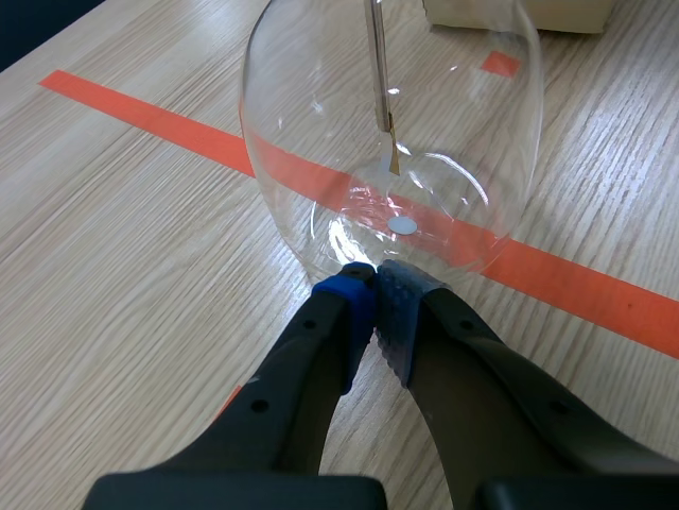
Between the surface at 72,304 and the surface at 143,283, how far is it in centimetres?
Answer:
3.6 cm
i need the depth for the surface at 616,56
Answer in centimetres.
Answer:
20.1 cm
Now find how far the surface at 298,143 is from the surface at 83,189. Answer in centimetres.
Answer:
12.8 cm
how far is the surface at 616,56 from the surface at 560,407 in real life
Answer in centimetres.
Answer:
20.9 cm
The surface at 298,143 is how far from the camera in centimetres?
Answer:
21.7 cm
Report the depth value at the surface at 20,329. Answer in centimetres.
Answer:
19.0 cm
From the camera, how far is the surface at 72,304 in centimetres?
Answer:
19.2 cm
